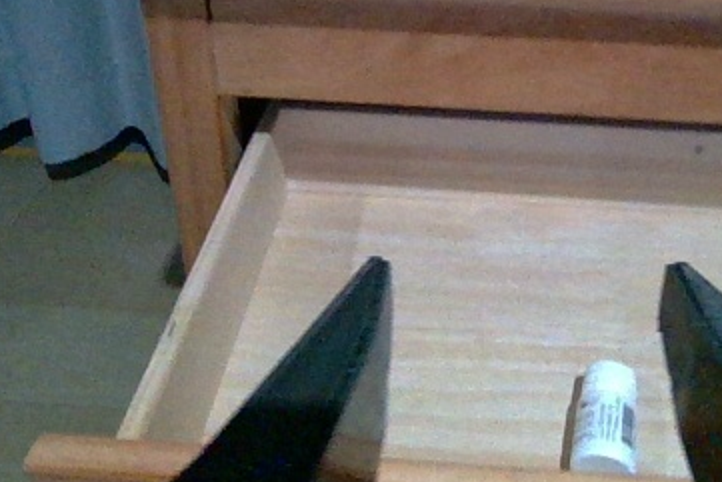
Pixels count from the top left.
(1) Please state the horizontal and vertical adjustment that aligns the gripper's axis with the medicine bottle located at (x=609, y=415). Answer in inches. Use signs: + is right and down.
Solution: 2.1, 7.6
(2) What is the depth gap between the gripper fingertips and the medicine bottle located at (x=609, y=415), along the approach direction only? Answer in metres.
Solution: 0.141
